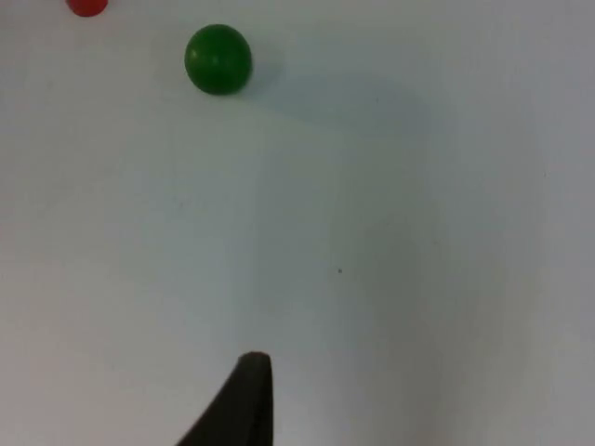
Quick check: the ball near 218,59 wider than 0.7 inches? Return JSON.
Answer:
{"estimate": true}
Could you estimate how far the ball near 218,59 is from the camera? Answer in inches. Return JSON.
Answer:
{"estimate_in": 13.8}
